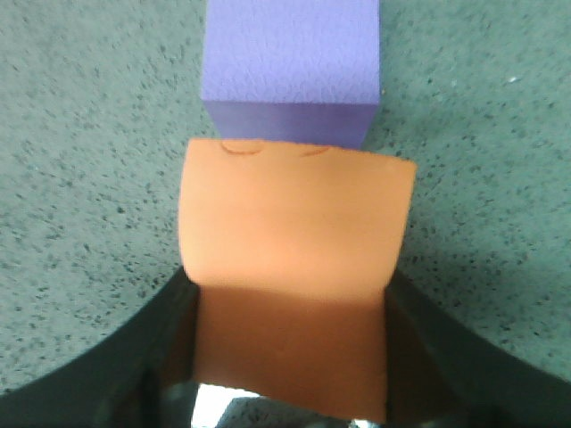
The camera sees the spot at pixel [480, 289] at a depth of 18.7 cm.
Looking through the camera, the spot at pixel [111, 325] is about 19.1 cm away.
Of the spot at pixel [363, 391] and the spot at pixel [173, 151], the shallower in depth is the spot at pixel [363, 391].
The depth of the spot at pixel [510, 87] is 20.5 cm.
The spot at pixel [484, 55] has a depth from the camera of 20.9 cm.
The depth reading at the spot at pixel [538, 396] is 6.4 cm.
